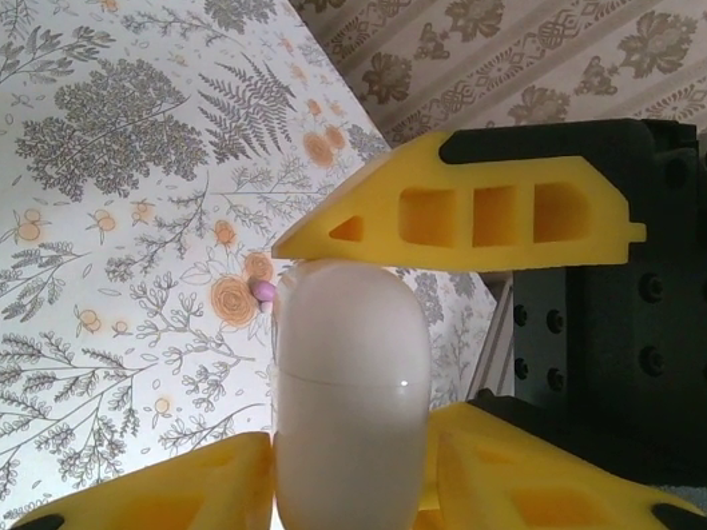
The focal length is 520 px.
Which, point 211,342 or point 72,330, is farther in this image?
point 211,342

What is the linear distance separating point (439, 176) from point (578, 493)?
54mm

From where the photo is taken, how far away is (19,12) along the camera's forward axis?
34.8 cm

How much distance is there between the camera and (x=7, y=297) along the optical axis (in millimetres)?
279

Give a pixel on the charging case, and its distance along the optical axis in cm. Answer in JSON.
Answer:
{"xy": [350, 410], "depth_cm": 6.6}

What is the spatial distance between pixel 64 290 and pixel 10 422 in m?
0.078

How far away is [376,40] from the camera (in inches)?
25.94

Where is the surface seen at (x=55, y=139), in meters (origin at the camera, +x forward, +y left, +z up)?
(0.333, 0.194, 0.082)

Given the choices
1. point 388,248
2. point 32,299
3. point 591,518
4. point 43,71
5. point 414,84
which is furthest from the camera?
point 414,84

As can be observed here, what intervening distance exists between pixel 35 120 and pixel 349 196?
1.051 ft

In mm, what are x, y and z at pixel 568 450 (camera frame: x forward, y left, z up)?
(118, -49, -42)

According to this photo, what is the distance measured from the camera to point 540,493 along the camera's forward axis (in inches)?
2.63

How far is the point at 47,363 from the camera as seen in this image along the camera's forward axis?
28.1 cm

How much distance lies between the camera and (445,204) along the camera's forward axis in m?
0.095

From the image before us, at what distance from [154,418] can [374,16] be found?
0.541 m

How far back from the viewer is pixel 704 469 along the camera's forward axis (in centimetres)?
10.2

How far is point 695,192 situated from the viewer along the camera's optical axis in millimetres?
101

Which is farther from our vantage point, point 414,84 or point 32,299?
point 414,84
